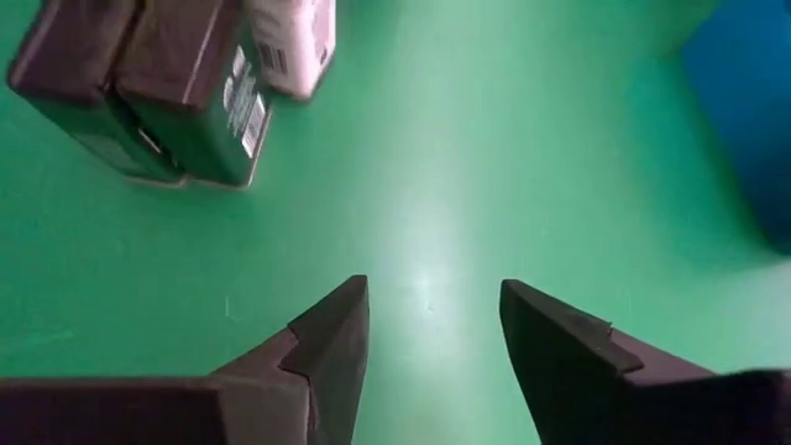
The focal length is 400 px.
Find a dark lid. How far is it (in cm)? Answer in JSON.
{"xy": [62, 67], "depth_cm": 13.6}
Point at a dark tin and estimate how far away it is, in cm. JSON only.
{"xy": [190, 82], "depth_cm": 14.2}
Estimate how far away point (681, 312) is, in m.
0.24
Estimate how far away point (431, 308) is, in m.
0.21
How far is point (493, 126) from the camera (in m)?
0.25
